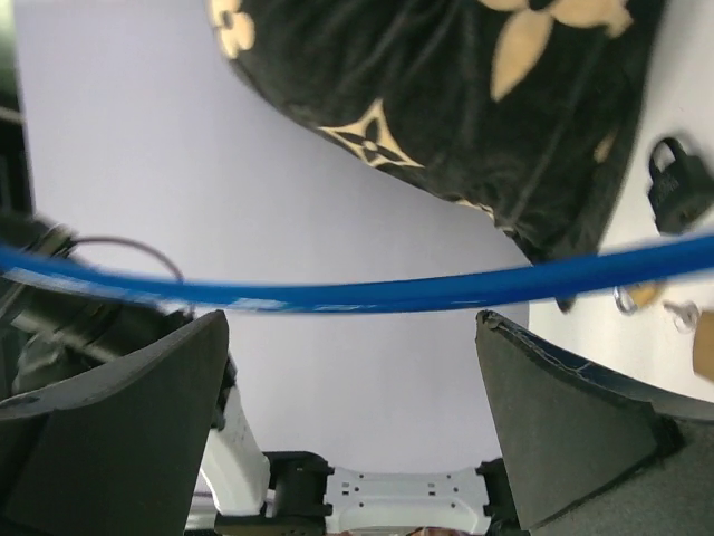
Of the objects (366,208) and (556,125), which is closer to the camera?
(556,125)

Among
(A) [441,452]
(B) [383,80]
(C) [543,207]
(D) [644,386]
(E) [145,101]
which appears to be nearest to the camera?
(D) [644,386]

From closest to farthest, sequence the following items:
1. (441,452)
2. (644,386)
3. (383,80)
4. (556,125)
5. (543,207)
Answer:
(644,386)
(556,125)
(383,80)
(543,207)
(441,452)

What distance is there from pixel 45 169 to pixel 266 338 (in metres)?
0.53

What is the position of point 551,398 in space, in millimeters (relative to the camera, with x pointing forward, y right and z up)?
(93, 42, -28)

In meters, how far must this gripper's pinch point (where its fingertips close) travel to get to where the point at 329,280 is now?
0.68

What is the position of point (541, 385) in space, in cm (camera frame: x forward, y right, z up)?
(9.8, 4.2, -2.6)

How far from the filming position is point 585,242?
55.7 centimetres

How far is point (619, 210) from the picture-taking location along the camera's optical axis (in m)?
0.49

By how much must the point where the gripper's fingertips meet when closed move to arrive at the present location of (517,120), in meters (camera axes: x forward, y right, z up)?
(0.299, 0.168, 0.171)

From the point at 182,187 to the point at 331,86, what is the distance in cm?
40.8

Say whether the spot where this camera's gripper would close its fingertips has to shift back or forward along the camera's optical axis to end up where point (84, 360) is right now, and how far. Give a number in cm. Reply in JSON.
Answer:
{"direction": "forward", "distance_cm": 18.7}

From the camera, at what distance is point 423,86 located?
47.7 cm

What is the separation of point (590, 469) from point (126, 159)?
900 millimetres

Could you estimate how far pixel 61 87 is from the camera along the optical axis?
0.79 m

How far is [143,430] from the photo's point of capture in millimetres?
89

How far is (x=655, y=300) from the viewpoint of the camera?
432 millimetres

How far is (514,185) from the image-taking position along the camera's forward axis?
513 millimetres

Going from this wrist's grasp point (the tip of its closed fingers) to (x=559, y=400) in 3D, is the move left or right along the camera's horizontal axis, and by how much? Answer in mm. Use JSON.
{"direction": "right", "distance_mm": 44}

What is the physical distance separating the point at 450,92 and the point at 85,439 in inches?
18.65

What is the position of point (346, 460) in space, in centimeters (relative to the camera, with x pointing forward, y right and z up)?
(88.8, -2.1, -39.1)

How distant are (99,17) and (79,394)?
93.2 centimetres

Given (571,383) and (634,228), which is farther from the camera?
(634,228)

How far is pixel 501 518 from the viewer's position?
509mm

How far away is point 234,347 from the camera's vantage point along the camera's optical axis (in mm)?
856

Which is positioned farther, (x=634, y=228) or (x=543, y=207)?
(x=543, y=207)

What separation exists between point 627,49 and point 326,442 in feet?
2.62
